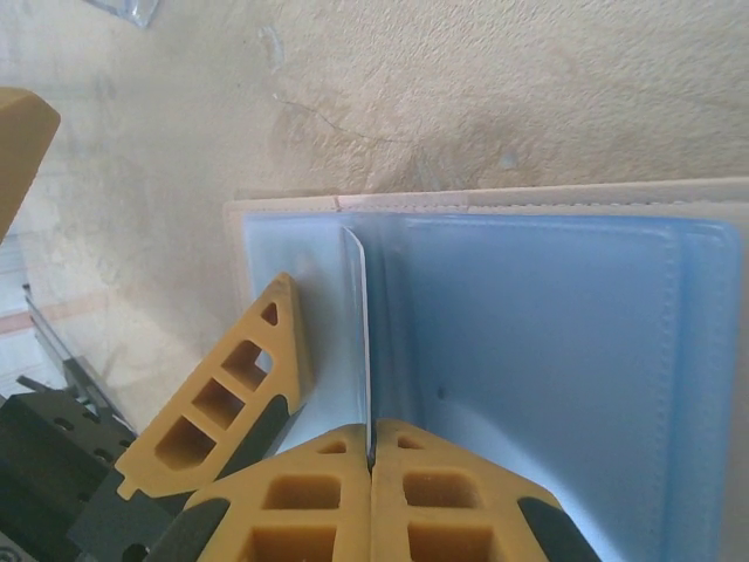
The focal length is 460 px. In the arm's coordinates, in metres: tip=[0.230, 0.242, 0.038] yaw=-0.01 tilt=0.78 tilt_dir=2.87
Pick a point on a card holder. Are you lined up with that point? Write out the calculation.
Card holder: pixel (563, 345)
Going straight down, the gripper lands at: (450, 396)
Gap right in the image ~ 0.026 m
Gap up in the image ~ 0.021 m
Image right, in the arm's axes = (cos(yaw), sin(yaw)) = (cos(-0.01), sin(-0.01)) = (1.000, -0.010)
Image up, in the arm's axes = (-sin(yaw), cos(yaw)) = (0.010, 1.000)
Move = gap right * image right + gap up * image up = 0.026 * (1.000, -0.010) + 0.021 * (0.010, 1.000) = (0.026, 0.021) m
Target = tip + move = (0.230, 0.242) + (0.026, 0.021) = (0.256, 0.263) m
Distance to move = sqrt(0.026**2 + 0.021**2) = 0.033 m
Lined up (within 0.02 m)? 0.033 >= 0.02, so no
